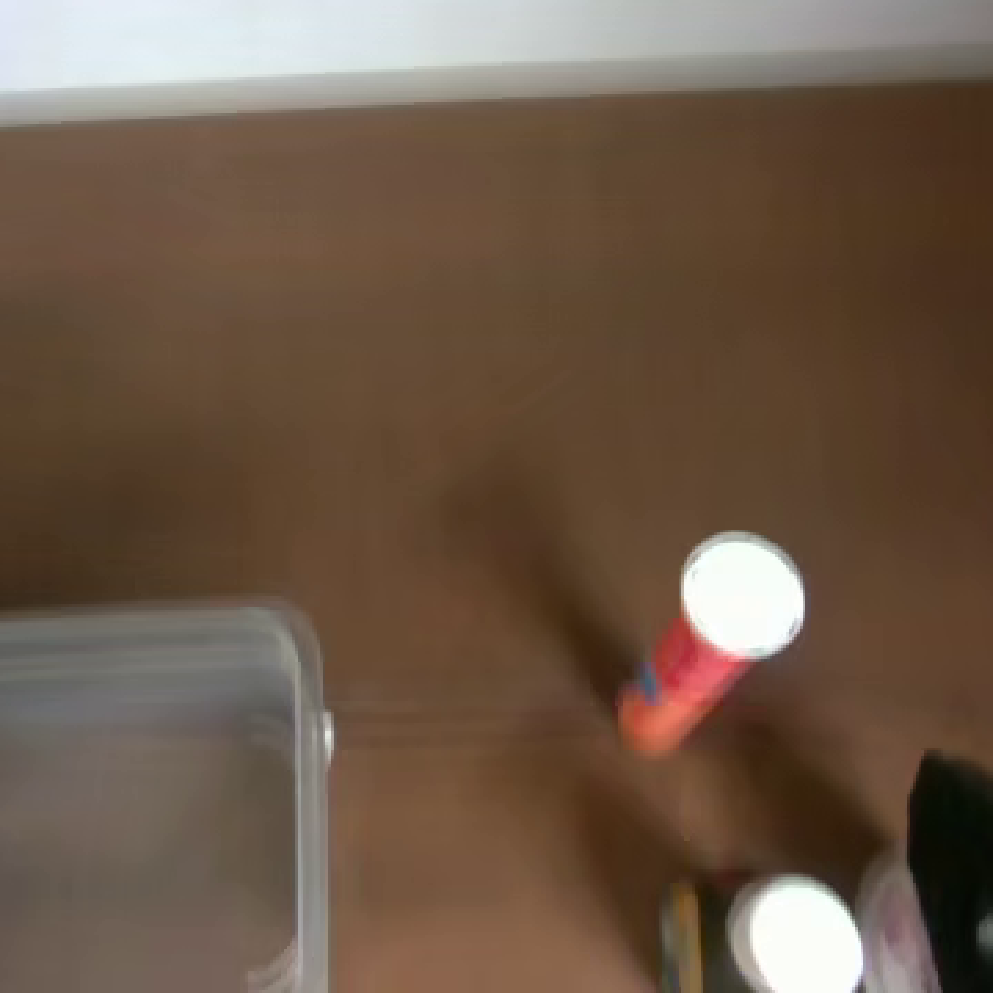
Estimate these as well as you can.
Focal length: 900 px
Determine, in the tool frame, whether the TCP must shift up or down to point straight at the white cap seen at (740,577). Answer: down
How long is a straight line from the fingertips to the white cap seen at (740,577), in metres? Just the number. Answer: 0.191
